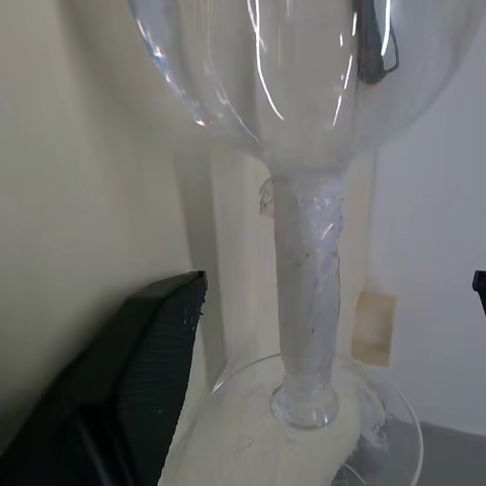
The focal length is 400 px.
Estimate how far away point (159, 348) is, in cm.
7.1
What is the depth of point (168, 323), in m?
0.075
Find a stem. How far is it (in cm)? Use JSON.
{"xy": [308, 220], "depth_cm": 9.3}
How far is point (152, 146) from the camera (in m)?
0.093
